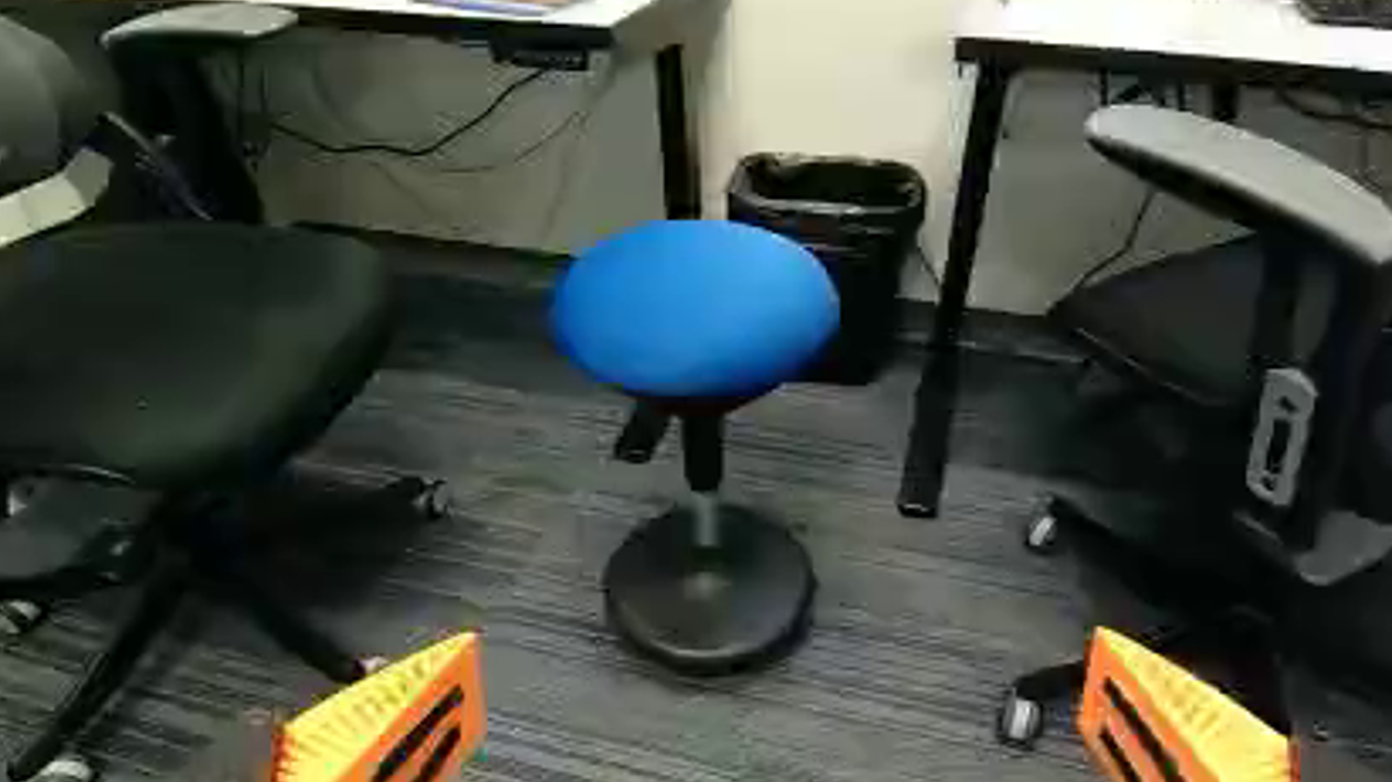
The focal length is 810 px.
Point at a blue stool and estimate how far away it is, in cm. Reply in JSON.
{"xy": [689, 316], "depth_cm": 82.3}
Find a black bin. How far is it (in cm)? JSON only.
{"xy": [855, 214], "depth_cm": 148.1}
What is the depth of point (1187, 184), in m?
0.613
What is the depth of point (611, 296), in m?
0.840
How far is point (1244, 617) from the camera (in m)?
1.144
